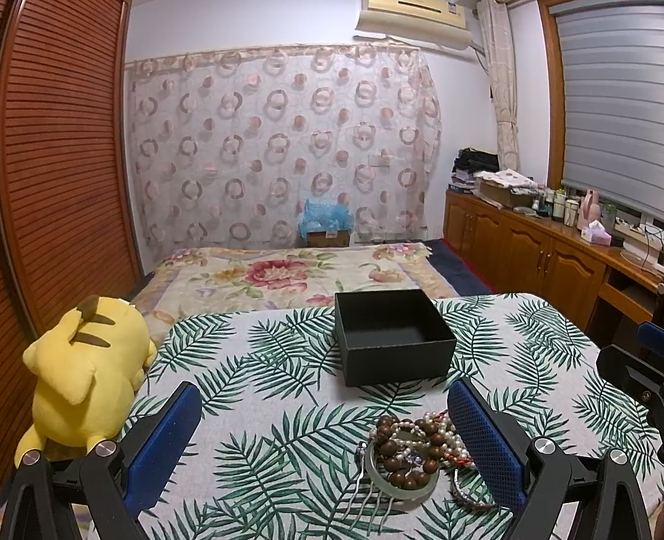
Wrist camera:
> What's the as-the-crow-flies distance from the floral blanket at [296, 270] to the yellow plush toy at [86, 376]? In metres, please.
~1.01 meters
> How much distance separates the camera from point [301, 417]? In metres, please.
~0.29 meters
> At what distance from the camera does the yellow plush toy at [86, 376] appear? In metres, please.
~0.40 meters
> Depth of point [140, 394] from the viewer? In metres, please.
~0.30 meters
> Compute the norm of the vector from point [227, 77] to point [140, 394]. In metres, please.
~2.17 meters
> What is the distance between point [301, 417] and point [427, 513], measured point to point? In metres, please.
~0.16 meters
> Determine whether the floral blanket at [296, 270] is located at a distance greater than 0.7 meters from the camera. Reply YES or NO.
YES
